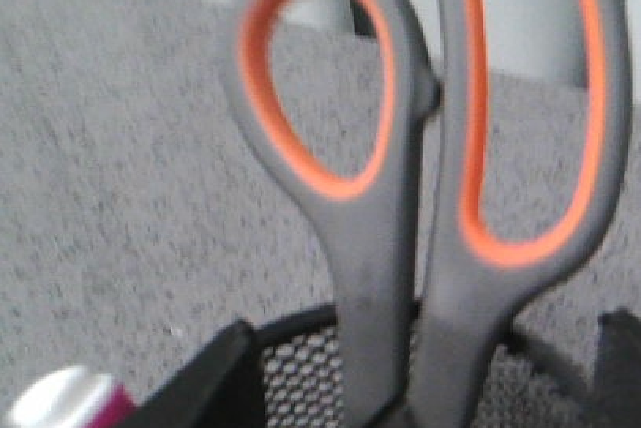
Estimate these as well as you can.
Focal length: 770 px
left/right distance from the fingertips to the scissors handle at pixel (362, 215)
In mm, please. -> Estimate: 13 mm left.
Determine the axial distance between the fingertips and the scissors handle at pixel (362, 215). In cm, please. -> Roughly 2.2 cm.
